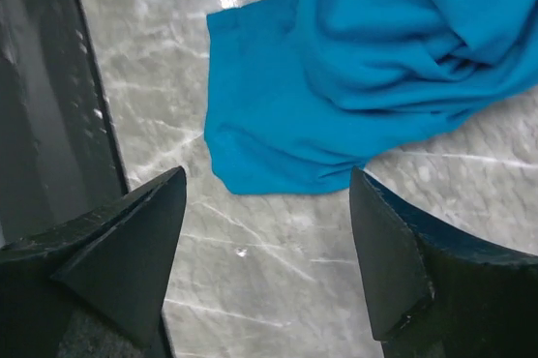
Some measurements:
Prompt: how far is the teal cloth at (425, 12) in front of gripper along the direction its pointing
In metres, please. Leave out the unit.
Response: 0.079

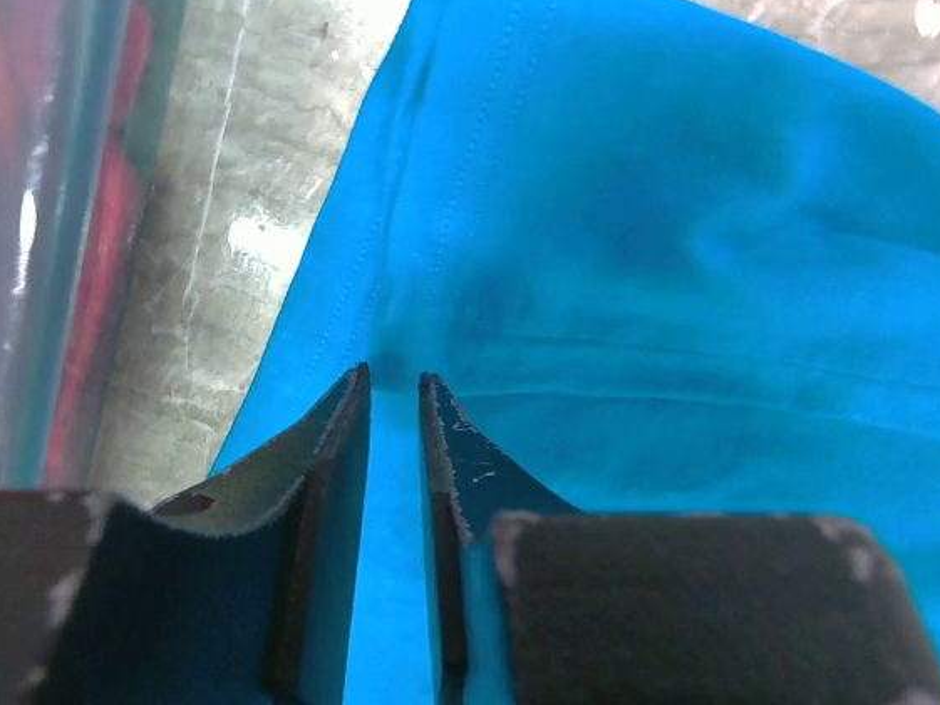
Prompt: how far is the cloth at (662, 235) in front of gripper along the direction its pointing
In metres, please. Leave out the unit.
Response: 0.026

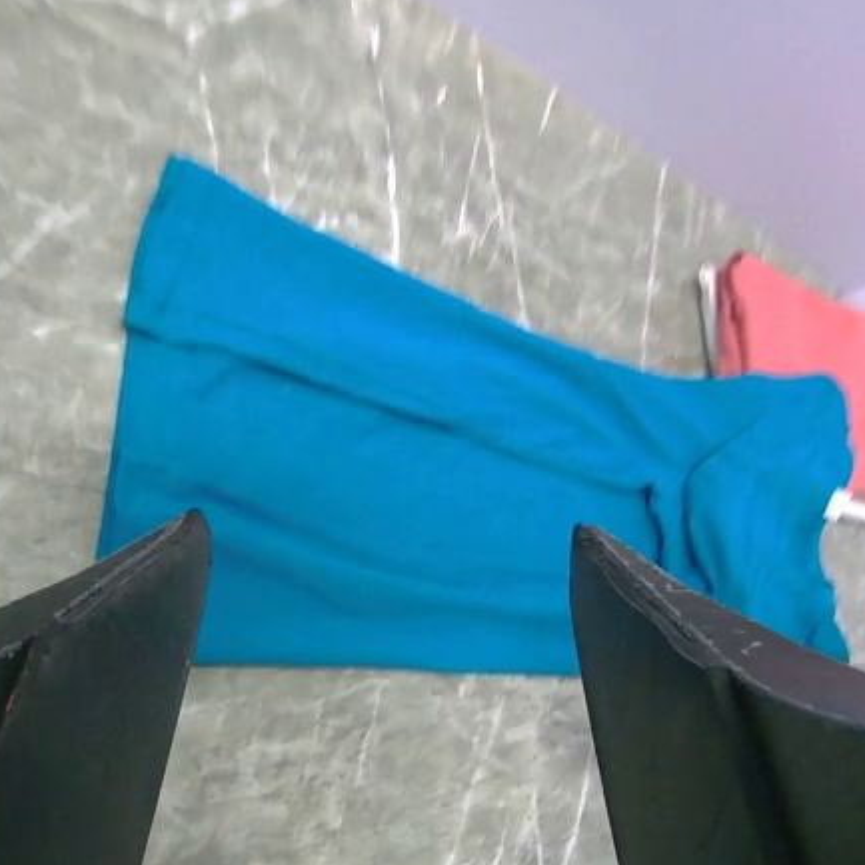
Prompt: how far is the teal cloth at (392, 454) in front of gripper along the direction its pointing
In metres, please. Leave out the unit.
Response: 0.197

